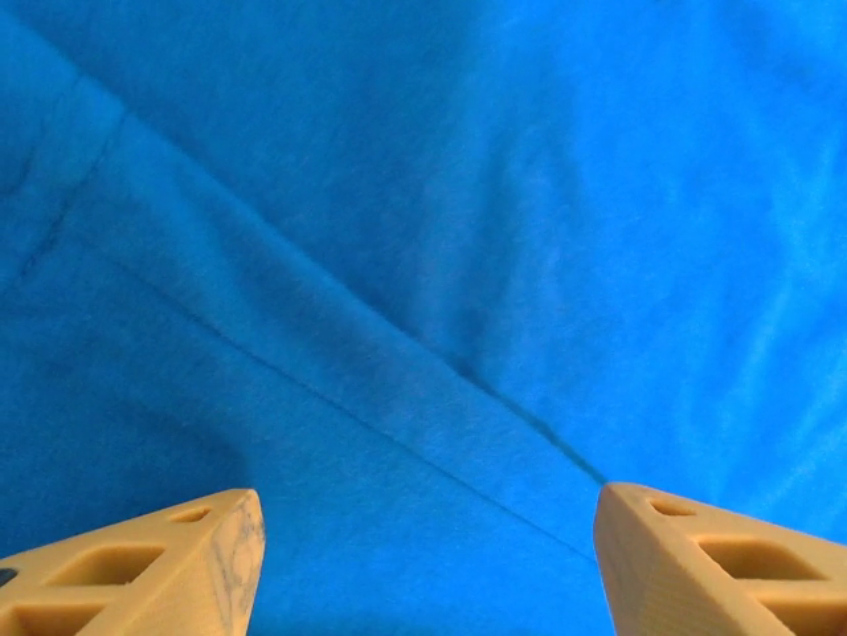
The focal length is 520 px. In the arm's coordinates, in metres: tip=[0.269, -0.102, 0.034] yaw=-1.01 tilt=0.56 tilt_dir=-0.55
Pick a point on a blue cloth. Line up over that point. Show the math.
Blue cloth: at (421, 270)
Spot straight below the gripper: (378, 463)
Gap right in the image ≈ 0.012 m
Gap up in the image ≈ 0.041 m
Image right, in the arm's axes = (cos(yaw), sin(yaw)) = (cos(-1.01), sin(-1.01)) = (0.532, -0.847)
Image up, in the arm's axes = (-sin(yaw), cos(yaw)) = (0.847, 0.532)
Move = gap right · image right + gap up · image up = 0.012 · (0.532, -0.847) + 0.041 · (0.847, 0.532) = (0.041, 0.012) m
Target = tip + move = (0.269, -0.102) + (0.041, 0.012) = (0.310, -0.090) m
Length of the move = √(0.041² + 0.012²) = 0.043 m
Already lined up (within 0.02 m)? 0.043 ≥ 0.02, so no
